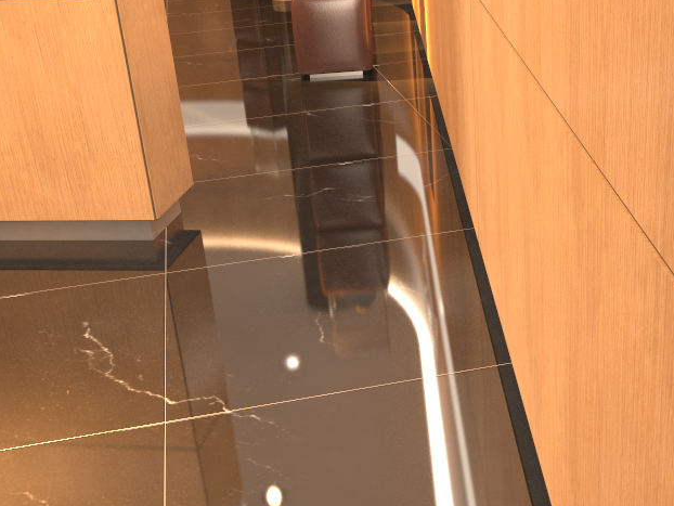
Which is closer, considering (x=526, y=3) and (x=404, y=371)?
(x=526, y=3)

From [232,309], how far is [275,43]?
4519 millimetres

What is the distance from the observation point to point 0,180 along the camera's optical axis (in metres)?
3.74

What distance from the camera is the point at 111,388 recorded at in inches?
108

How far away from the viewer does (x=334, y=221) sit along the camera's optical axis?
149 inches

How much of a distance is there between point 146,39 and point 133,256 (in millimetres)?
797

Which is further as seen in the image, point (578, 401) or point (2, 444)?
point (2, 444)

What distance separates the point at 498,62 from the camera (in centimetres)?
227

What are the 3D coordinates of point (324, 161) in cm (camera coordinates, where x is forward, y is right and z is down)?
(450, -6, -42)

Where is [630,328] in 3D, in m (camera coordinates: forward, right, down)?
(1.14, 0.35, 0.09)

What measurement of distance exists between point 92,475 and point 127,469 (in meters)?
0.08

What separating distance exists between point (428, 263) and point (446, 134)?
1.56 m

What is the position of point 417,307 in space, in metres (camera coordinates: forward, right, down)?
(3.02, 0.26, 0.17)

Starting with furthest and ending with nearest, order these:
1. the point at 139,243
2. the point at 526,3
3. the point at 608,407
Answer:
the point at 139,243, the point at 526,3, the point at 608,407

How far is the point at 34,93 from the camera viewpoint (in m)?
3.56

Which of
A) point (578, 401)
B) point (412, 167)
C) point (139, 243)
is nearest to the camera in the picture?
point (578, 401)

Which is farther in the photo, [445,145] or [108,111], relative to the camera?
[445,145]

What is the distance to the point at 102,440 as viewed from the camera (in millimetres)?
2491

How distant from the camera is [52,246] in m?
3.80

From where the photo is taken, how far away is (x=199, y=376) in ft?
9.01

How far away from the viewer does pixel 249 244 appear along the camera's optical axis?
143 inches

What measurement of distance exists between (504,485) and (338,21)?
4255 millimetres

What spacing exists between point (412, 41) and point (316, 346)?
4.53 m
